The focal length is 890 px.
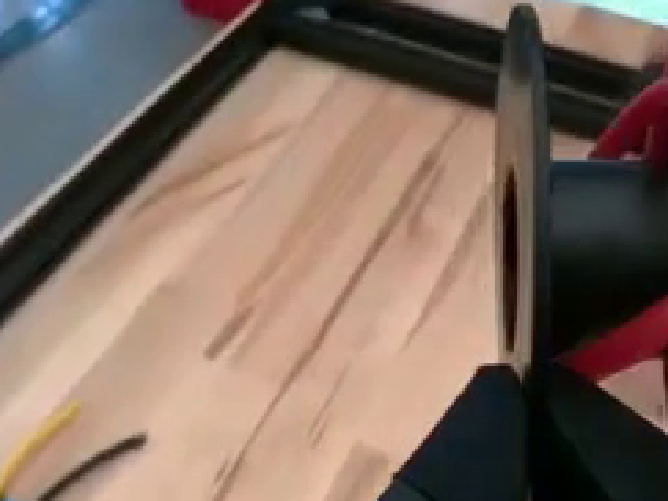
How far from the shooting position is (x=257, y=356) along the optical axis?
1.460ft

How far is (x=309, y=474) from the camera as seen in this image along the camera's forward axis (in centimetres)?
39.8

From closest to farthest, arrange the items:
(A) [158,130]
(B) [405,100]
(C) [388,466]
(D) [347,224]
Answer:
(C) [388,466] < (D) [347,224] < (A) [158,130] < (B) [405,100]

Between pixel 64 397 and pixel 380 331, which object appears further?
pixel 380 331

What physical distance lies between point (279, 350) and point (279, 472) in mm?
69

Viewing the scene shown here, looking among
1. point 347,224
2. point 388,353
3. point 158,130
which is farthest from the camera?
point 158,130

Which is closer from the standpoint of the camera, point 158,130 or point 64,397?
point 64,397

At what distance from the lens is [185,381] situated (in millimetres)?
433

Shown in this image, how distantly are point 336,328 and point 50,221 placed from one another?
16.3 centimetres

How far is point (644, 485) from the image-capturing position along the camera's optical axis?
69 millimetres

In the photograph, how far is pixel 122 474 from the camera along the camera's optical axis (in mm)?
396

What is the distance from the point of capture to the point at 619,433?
0.262 ft

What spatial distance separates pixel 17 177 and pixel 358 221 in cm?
142.3

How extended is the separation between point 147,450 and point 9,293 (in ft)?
0.381

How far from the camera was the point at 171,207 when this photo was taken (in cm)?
52.1

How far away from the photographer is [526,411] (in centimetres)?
8.9

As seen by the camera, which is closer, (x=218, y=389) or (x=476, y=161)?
(x=218, y=389)

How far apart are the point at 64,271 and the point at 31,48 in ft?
5.849

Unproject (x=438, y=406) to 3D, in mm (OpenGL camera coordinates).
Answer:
(51, -75, -426)

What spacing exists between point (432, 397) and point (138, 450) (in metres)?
0.137

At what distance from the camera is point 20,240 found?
0.475 metres

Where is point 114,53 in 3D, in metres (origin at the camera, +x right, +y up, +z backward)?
(-0.498, 0.452, -2.111)

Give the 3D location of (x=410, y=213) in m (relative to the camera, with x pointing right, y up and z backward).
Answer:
(0.047, 0.022, -0.524)
